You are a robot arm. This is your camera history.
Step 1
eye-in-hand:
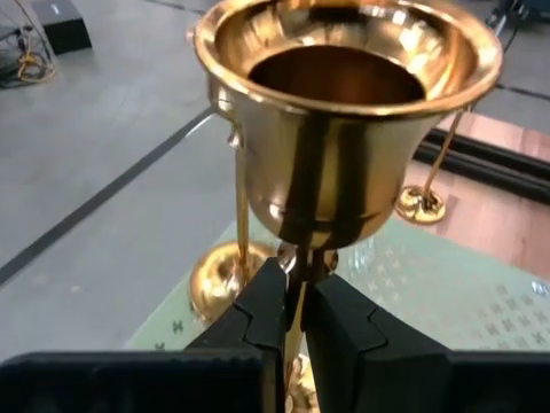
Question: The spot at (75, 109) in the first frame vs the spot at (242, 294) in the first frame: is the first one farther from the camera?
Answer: yes

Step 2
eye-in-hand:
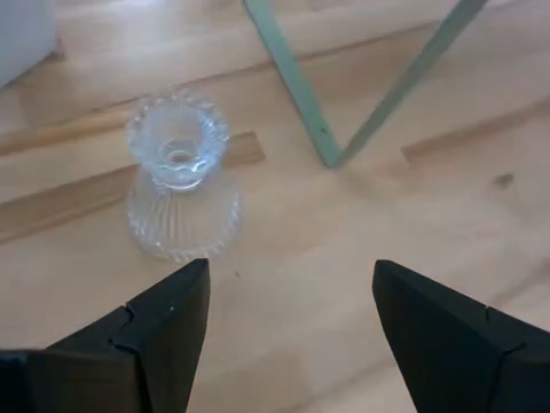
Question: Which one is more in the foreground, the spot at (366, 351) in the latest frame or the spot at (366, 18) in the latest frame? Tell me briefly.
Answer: The spot at (366, 351) in the latest frame is closer to the camera.

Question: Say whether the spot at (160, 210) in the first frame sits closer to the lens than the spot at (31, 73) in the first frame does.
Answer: yes

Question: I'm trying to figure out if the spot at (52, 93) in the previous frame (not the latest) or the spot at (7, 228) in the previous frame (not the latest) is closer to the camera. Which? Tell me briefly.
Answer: The spot at (7, 228) in the previous frame (not the latest) is closer.

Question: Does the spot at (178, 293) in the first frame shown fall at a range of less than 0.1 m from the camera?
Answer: no

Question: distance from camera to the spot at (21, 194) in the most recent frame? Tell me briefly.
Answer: 0.16 m or so.

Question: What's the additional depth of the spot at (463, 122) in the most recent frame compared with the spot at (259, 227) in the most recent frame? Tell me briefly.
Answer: 0.05 m, approximately.

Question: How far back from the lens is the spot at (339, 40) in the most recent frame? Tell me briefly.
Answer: 0.24 m.

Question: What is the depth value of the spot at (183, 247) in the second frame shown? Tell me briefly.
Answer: I'd estimate 0.17 m.

